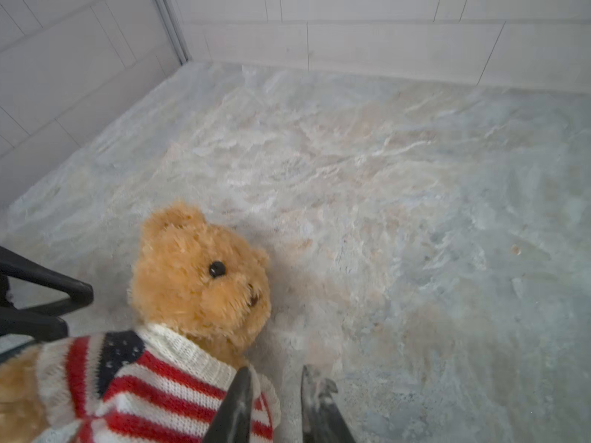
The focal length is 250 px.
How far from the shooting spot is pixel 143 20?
0.642 metres

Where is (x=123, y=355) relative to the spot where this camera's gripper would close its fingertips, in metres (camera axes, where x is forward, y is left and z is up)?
(0.048, 0.095, -0.020)

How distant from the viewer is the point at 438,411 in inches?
8.25

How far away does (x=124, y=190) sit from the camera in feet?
1.372

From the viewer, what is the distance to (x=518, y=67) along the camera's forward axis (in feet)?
1.491

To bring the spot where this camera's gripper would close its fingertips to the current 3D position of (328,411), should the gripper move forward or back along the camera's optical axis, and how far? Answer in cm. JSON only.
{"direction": "back", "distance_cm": 2.3}

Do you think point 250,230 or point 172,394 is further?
point 250,230

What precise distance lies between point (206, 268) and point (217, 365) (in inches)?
2.84

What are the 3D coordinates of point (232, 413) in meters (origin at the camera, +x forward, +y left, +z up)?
(0.064, 0.017, -0.049)

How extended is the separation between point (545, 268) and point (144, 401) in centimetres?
36.6

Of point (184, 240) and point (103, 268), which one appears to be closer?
point (184, 240)

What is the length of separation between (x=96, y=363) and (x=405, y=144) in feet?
1.417

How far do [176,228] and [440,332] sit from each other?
26.3cm

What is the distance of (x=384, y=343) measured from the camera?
243 mm

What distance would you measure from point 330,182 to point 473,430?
0.929 ft

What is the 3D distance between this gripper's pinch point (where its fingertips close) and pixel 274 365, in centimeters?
16.7

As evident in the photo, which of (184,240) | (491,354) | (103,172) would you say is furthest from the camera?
(103,172)

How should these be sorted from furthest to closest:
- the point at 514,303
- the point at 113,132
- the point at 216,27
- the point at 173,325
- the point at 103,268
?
the point at 216,27, the point at 113,132, the point at 103,268, the point at 514,303, the point at 173,325

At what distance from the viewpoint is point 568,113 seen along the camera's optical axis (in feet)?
1.319

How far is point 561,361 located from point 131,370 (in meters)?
0.333

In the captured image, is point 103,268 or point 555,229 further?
point 103,268

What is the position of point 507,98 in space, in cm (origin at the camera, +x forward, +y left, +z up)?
(43.9, -32.7, 17.9)

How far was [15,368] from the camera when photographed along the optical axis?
11.4 centimetres

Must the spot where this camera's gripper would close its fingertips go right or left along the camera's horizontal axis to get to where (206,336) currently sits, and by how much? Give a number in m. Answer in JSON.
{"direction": "left", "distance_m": 0.057}

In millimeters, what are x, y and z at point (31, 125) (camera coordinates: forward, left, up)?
(501, 571, 196)

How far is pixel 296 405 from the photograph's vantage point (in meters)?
0.218

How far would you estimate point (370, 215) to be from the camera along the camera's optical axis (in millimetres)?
331
